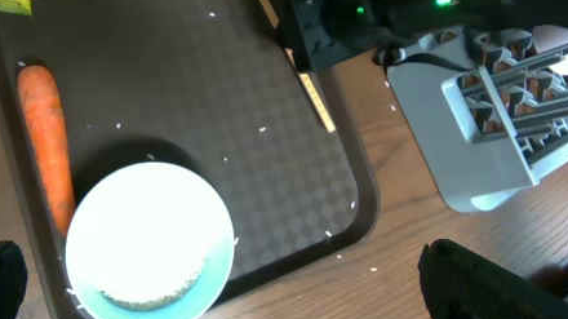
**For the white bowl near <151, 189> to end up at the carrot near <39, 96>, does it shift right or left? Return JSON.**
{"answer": "left"}

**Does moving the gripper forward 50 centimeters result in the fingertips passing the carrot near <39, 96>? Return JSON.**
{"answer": true}

